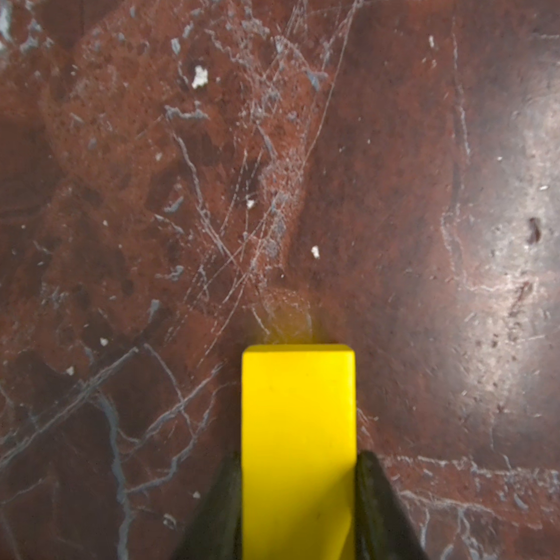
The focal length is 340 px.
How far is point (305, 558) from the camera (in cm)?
8.5
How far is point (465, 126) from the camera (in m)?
0.103
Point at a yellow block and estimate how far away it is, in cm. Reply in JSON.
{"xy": [299, 435], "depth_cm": 8.7}
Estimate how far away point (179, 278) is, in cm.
11.1
